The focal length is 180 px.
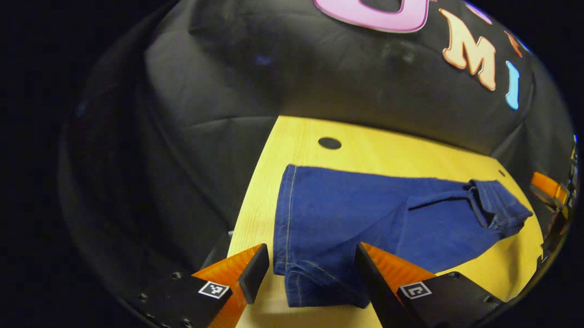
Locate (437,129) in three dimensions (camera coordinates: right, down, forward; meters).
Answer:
(0.480, -0.147, 0.436)

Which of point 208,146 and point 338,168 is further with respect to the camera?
point 208,146

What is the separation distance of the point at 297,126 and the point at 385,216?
341mm

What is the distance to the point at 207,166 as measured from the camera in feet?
2.021

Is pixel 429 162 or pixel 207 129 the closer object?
pixel 429 162

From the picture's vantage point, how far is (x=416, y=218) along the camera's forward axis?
21.6 centimetres

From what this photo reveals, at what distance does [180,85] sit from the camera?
1.273ft

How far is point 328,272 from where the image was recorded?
0.156 metres

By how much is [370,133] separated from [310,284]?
0.464 m

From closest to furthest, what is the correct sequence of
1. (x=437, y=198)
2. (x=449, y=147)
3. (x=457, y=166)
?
(x=437, y=198) → (x=457, y=166) → (x=449, y=147)

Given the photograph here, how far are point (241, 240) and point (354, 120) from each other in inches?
17.76

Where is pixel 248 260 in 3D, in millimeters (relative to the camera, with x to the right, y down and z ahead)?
(-35, 80, 110)

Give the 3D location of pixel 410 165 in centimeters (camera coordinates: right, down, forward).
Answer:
(28.5, 0.1, 35.9)

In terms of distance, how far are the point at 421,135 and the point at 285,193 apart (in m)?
0.511

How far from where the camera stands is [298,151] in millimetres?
380

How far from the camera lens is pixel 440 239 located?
0.176 metres

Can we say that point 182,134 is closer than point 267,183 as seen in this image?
No

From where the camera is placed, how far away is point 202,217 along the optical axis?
646mm

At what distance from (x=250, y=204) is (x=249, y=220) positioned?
0.104ft

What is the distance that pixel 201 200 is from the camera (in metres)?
0.670

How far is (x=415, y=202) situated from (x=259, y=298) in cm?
27.9

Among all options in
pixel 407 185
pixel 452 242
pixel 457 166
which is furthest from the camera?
pixel 457 166

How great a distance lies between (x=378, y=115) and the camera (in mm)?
453
